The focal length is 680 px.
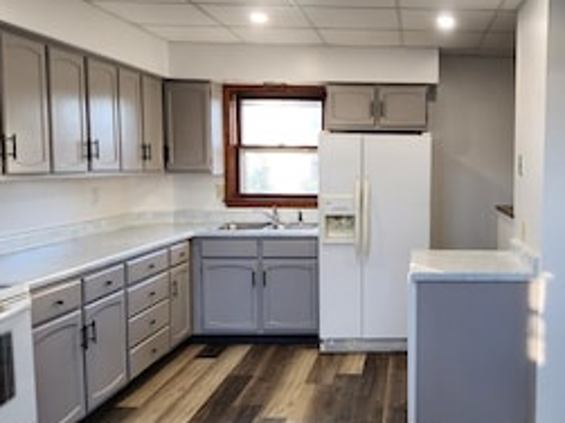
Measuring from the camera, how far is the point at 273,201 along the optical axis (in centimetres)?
576

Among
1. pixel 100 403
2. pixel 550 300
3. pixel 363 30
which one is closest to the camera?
pixel 550 300

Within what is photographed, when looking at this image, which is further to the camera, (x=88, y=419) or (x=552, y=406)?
(x=88, y=419)

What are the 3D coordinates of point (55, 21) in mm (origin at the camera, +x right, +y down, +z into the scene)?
(-1126, -979, 3969)

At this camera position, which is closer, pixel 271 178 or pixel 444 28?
pixel 444 28

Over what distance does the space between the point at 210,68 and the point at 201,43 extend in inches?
7.2

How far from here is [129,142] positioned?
4960 mm

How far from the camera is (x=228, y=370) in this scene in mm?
4670

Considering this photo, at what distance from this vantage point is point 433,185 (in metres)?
5.50

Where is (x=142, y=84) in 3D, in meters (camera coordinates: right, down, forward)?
(-0.92, -0.88, 5.16)

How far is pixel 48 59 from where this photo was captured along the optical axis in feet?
13.2

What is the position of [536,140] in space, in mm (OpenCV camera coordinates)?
(1194, -342, 3082)

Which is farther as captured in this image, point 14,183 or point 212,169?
point 212,169

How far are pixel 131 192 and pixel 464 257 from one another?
120 inches

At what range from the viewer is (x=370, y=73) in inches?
201

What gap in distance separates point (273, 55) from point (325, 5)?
54.4 inches

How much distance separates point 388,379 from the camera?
14.1 feet

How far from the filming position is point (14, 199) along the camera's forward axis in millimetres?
4301

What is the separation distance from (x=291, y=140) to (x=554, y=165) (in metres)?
3.10

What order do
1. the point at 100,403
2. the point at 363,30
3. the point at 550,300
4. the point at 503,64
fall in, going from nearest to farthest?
the point at 550,300, the point at 100,403, the point at 363,30, the point at 503,64

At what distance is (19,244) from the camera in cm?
430

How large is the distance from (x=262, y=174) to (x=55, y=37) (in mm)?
2197

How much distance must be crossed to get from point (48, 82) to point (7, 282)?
1.35 meters
